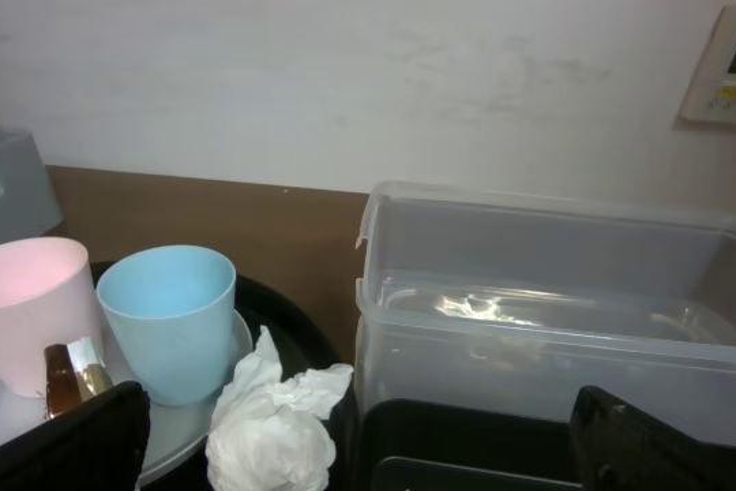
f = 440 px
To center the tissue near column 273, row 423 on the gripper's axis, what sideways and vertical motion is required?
4.4 cm left, 10.9 cm down.
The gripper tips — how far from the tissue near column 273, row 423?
15.3 cm.
